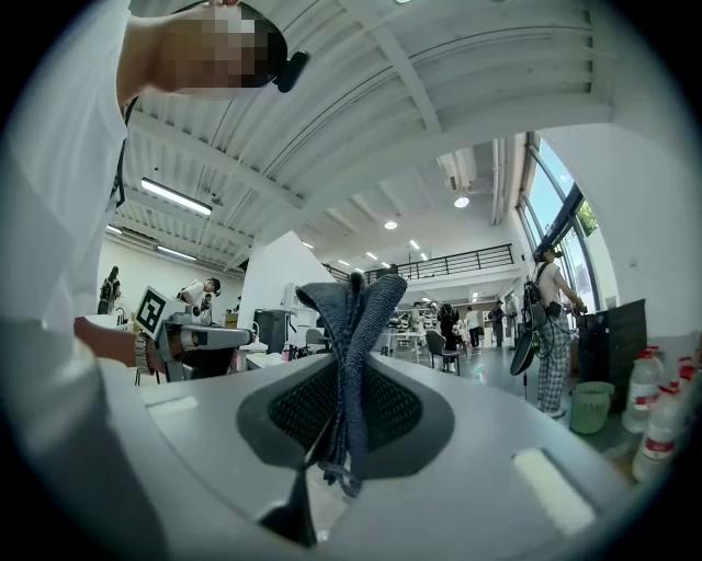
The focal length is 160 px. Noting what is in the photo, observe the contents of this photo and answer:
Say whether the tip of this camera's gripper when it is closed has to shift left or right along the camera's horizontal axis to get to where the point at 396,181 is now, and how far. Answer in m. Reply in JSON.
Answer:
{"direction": "right", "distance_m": 1.697}

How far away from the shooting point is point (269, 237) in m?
2.99

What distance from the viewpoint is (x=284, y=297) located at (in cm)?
426.9

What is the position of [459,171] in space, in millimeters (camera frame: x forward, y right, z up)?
(4012, 3249, 3170)

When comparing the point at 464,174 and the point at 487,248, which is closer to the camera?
the point at 464,174

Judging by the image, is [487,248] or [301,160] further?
[487,248]

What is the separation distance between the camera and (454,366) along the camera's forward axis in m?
2.79

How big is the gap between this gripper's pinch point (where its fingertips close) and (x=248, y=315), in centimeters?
355.9

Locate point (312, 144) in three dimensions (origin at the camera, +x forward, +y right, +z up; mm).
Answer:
(1463, -423, 1403)

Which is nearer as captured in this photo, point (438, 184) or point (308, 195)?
point (308, 195)

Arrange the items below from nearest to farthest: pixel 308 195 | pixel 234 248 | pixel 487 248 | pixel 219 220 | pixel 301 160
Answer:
pixel 301 160
pixel 308 195
pixel 219 220
pixel 234 248
pixel 487 248

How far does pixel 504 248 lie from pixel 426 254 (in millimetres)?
3215

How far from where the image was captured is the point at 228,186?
6.443 ft

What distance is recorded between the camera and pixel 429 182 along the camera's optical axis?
5.38m

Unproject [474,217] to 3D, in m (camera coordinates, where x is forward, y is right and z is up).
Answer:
(5.713, 5.052, 2.410)

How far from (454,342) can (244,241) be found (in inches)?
191.31

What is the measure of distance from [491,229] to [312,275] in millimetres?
7026

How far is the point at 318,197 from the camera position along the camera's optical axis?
2.06 meters

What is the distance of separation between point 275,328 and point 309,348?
2.408 ft

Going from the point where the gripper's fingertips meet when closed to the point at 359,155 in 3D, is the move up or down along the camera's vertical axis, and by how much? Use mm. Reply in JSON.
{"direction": "up", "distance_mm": 1386}

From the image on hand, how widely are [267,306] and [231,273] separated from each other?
296.4 centimetres

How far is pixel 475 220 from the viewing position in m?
5.68

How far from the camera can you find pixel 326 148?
152.4 centimetres

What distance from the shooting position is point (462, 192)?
188.52 inches

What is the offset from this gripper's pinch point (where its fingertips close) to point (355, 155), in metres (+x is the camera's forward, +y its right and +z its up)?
(1.484, 0.052, 1.388)

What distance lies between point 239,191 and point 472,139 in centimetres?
298.2

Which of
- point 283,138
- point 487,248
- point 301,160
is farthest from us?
point 487,248
